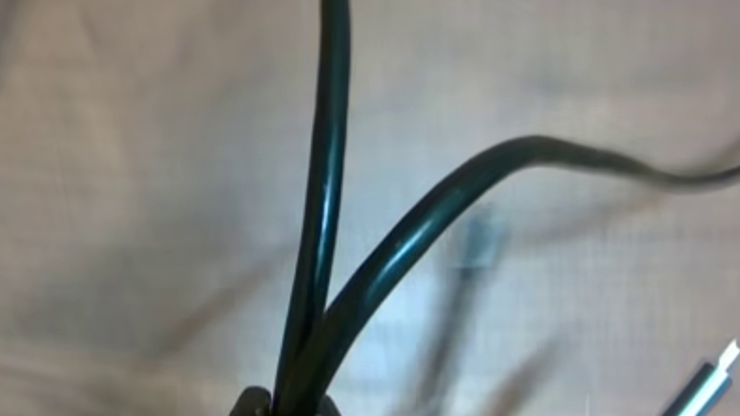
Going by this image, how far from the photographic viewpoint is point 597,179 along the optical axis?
0.245 meters

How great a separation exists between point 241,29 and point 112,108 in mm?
58

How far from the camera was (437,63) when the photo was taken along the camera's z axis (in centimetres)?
24.4

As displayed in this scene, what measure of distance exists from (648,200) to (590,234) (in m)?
0.028

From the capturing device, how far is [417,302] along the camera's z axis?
0.222 m

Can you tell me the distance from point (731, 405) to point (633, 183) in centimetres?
8.7

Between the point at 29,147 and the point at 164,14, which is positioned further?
the point at 164,14

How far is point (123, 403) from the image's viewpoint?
0.196 m

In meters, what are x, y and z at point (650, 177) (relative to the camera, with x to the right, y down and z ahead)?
(0.107, -0.012, 0.250)

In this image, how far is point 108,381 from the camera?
0.644 ft

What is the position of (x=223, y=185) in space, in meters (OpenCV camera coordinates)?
(-0.053, -0.008, 0.218)

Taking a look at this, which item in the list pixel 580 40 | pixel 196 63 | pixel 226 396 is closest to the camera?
pixel 226 396

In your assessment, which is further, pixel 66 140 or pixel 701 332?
pixel 701 332

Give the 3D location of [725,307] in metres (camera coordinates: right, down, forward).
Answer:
(0.131, 0.037, 0.244)

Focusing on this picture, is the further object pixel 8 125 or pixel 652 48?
pixel 652 48

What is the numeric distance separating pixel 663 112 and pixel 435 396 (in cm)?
14.5

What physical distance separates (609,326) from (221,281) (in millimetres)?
141

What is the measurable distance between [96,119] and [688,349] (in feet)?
0.761

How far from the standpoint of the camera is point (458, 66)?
0.804 feet

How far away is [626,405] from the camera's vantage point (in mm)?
228

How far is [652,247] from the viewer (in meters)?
0.244

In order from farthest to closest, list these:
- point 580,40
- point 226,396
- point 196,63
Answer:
point 580,40 → point 196,63 → point 226,396

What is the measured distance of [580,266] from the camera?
0.776ft
